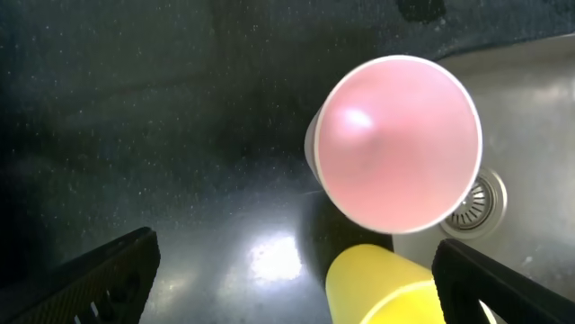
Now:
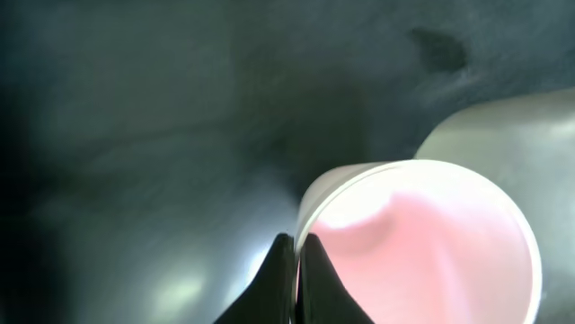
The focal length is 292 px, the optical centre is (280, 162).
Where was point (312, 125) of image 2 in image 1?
[289, 78]
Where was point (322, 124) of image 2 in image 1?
[300, 77]
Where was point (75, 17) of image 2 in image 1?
out of view
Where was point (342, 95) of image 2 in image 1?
[319, 46]
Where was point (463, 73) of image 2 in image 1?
[442, 21]
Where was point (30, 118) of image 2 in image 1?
out of view
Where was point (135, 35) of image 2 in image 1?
out of view
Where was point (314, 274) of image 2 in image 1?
on the gripper
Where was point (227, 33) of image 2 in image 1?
out of view
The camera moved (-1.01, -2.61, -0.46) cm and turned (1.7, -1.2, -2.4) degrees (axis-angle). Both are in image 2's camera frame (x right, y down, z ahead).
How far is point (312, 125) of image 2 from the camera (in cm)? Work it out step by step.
Same point in image 1: (289, 78)
Lens distortion: small
Corrected for the turn = (289, 78) rotated by (-1.7, 1.2, 2.4) degrees = (298, 88)
Shift in y = 88 - 125 = -37 px
Pixels from centre = 88 - 162 = -74 px
Depth = (focal length * move down - pixels from centre * move ahead) / shift = (292 * (-2.61) - (-74) * (-0.46)) / (-37) = (-762.12 - 34.04) / (-37) = -796.16 / (-37) = 21.5 cm
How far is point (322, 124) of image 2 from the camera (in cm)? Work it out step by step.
Same point in image 1: (300, 77)
Lens distortion: small
Corrected for the turn = (300, 77) rotated by (-1.7, 1.2, 2.4) degrees = (309, 87)
Shift in y = 87 - 124 = -37 px
Pixels from centre = 87 - 162 = -75 px
Depth = (focal length * move down - pixels from centre * move ahead) / shift = (292 * (-2.61) - (-75) * (-0.46)) / (-37) = (-762.12 - 34.5) / (-37) = -796.62 / (-37) = 21.5 cm
